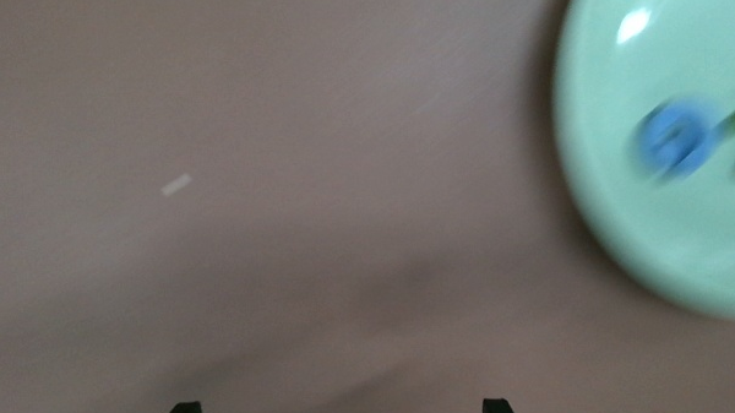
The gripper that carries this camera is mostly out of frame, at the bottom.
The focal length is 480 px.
<question>I need to point straight at the mint green plate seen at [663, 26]. How much left/right, how much up/down in cm? No need to be exact. Return JSON. Use signs: + is right and down.</question>
<answer>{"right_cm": 14, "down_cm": -15}</answer>
<question>How far ahead of the fingertips, along the approach axis, is the mint green plate in cm? No need to be exact. Return JSON.</question>
<answer>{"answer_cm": 6}</answer>
